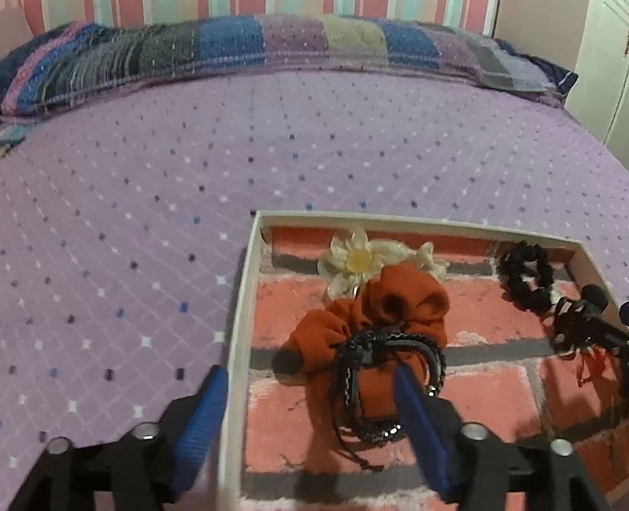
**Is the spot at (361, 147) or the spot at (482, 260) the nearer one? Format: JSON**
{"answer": "spot at (482, 260)"}

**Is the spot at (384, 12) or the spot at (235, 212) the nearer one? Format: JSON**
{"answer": "spot at (235, 212)"}

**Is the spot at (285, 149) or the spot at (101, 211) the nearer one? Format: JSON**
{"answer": "spot at (101, 211)"}

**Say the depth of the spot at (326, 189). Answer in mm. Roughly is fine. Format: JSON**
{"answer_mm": 319}

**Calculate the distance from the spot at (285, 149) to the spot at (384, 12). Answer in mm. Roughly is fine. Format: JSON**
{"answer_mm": 1277}

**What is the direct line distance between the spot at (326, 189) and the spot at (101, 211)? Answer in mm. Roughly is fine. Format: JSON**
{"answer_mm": 249}

